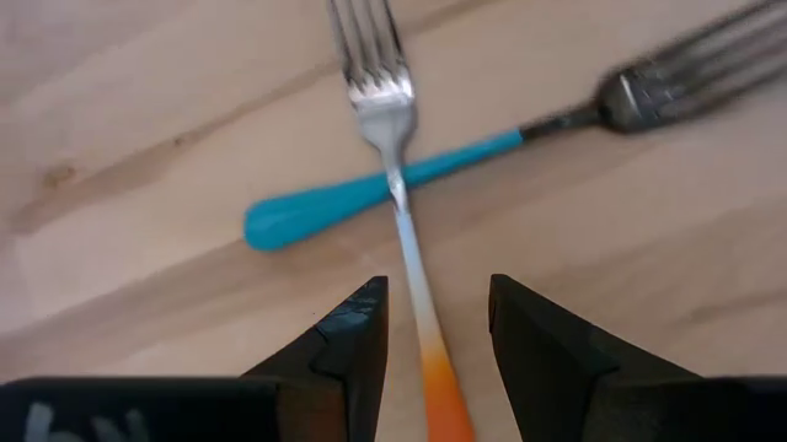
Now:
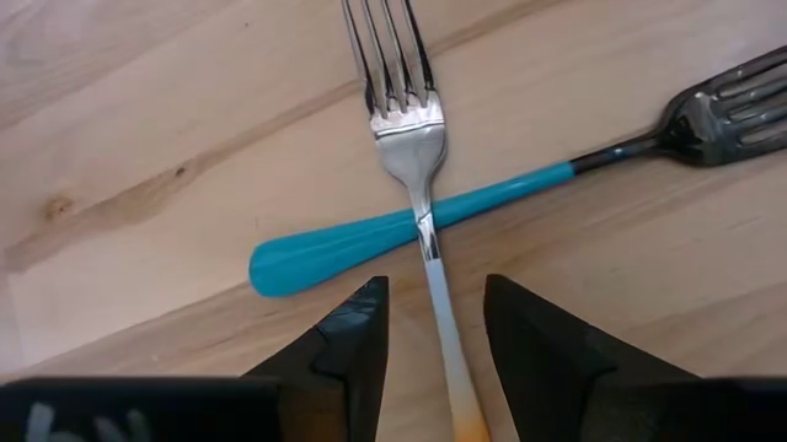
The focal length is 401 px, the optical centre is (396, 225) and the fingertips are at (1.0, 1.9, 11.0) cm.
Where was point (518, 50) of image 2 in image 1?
[475, 37]
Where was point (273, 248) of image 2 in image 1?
[265, 208]
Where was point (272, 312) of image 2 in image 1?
[263, 264]
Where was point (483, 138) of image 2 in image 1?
[447, 109]
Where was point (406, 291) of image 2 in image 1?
[378, 243]
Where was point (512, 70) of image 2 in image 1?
[470, 53]
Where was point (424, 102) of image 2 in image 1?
[396, 77]
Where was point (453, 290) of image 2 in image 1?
[421, 243]
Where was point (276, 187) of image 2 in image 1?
[266, 154]
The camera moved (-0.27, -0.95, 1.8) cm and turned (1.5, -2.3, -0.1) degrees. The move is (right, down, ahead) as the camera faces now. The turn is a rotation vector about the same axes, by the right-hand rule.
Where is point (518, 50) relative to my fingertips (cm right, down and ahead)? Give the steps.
Same point in image 1: (475, 37)
Lens distortion: small
Corrected for the turn = (475, 37) rotated by (-1.5, 2.3, 0.1) degrees = (491, 48)
Disparity in x = 491 - 518 = -27 px
Pixels from centre = 491 - 396 = 95 px
Depth = (focal length * move right - pixels from centre * move ahead) / disparity = (401 * (-0.27) - 95 * 1.8) / (-27) = (-108.27 - 171) / (-27) = -279.27 / (-27) = 10.3 cm
Right of the camera = (x - centre x) * depth / focal length = (518 - 396) * 10.3 / 401 = 3.1 cm
Down from the camera = (y - centre y) * depth / focal length = (50 - 225) * 10.3 / 401 = -4.5 cm
Offset = (right, down, depth) - fingertips = (3.1, -4.5, 10.3) - (1.0, 1.9, 11.0) = (2.1, -6.4, -0.7) cm
Between the fingers? no
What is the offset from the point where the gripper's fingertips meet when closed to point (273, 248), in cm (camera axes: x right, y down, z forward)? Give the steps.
Same point in image 1: (265, 208)
Lens distortion: small
Corrected for the turn = (265, 208) rotated by (-1.5, 2.3, 0.1) degrees = (283, 218)
Disparity in y = 218 - 248 = -30 px
Pixels from centre = 218 - 225 = -7 px
Depth = (focal length * move down - pixels from centre * move ahead) / disparity = (401 * (-0.95) - (-7) * 1.8) / (-30) = (-380.95 - (-12.6)) / (-30) = -368.35 / (-30) = 12.3 cm
Right of the camera = (x - centre x) * depth / focal length = (273 - 396) * 12.3 / 401 = -3.8 cm
Down from the camera = (y - centre y) * depth / focal length = (248 - 225) * 12.3 / 401 = 0.7 cm
Offset = (right, down, depth) - fingertips = (-3.8, 0.7, 12.3) - (1.0, 1.9, 11.0) = (-4.8, -1.2, 1.3) cm
Between the fingers? no
